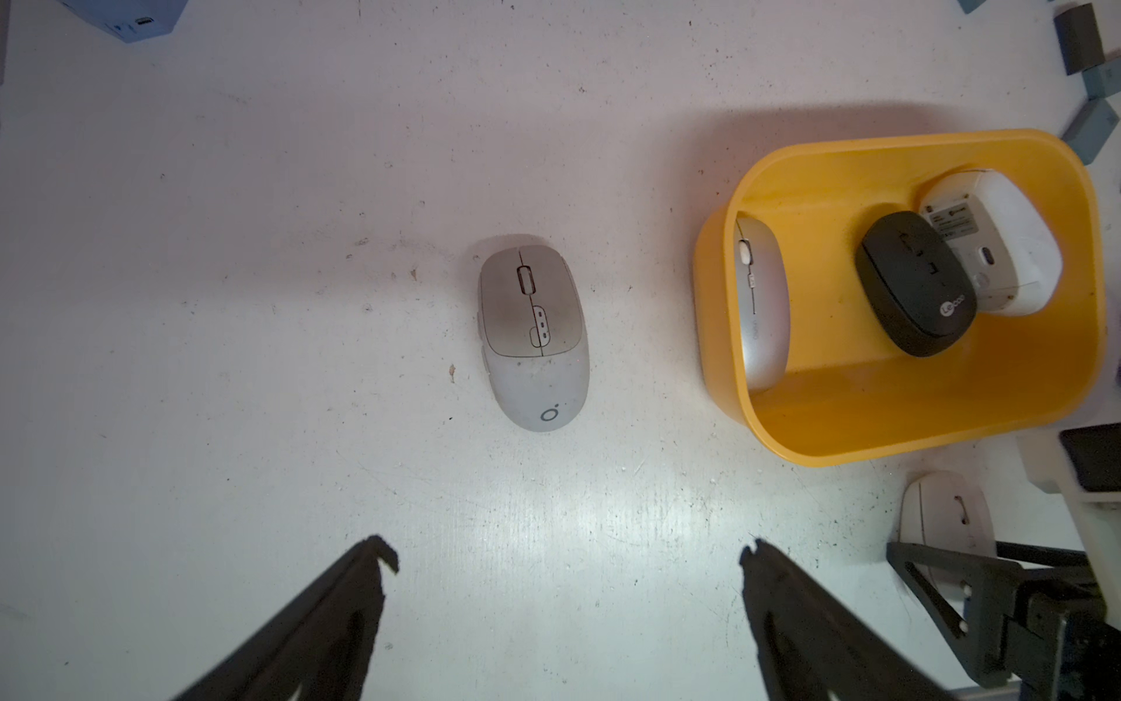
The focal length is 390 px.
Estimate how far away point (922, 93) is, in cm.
28.8
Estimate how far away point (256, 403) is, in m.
0.236
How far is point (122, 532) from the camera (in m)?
0.228
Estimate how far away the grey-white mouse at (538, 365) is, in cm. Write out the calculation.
Real span ≈ 10.7 cm
Endpoints: (518, 247), (549, 429)
Span in the image = sqrt((549 - 518)^2 + (429 - 247)^2) = 185 px
Distance from the camera = focal length * real span / span in the image = 390 * 10.7 / 185 = 22.6 cm
